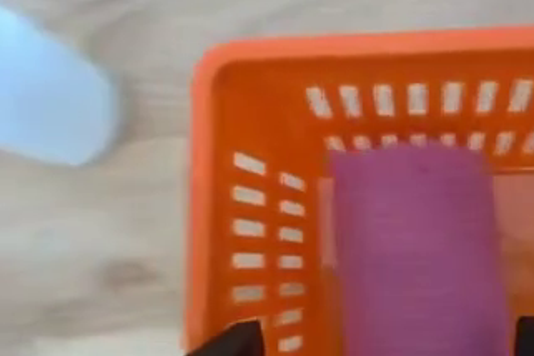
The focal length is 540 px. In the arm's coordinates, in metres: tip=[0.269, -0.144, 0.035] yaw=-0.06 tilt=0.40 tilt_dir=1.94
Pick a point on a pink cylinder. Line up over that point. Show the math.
Pink cylinder: at (428, 320)
Spot straight below the gripper: (398, 320)
Gap right in the picture ≈ 0.007 m
Gap up in the picture ≈ 0.000 m
Picture right, in the arm's axes = (cos(yaw), sin(yaw)) = (cos(-0.06), sin(-0.06)) = (0.998, -0.060)
Picture up, in the arm's axes = (-sin(yaw), cos(yaw)) = (0.060, 0.998)
Move = gap right × picture right + gap up × picture up = 0.007 × (0.998, -0.060) + 0.000 × (0.060, 0.998) = (0.007, 0.000) m
Target = tip + move = (0.269, -0.144) + (0.007, 0.000) = (0.276, -0.144) m
Distance to move = √(0.007² + 0.000²) = 0.007 m
Lined up to begin with (within 0.02 m)? 0.007 < 0.02, so yes
